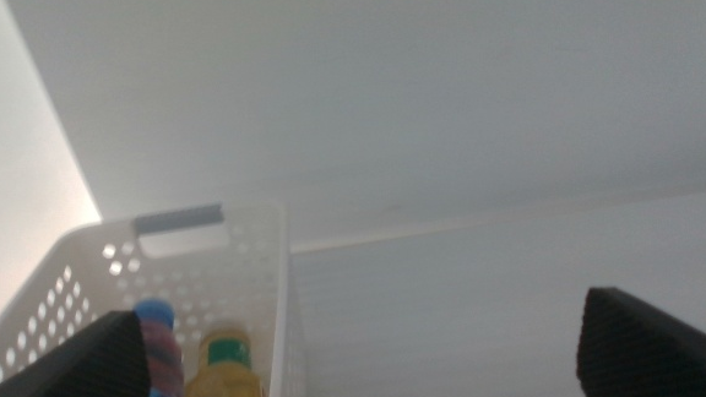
### What's the depth of the orange juice bottle at pixel <227, 382> in this frame?
roughly 0.376 m

### What's the depth of point <485, 38> in this frame?
roughly 0.568 m

### What's the depth of point <313, 298> in this frame?
roughly 0.548 m

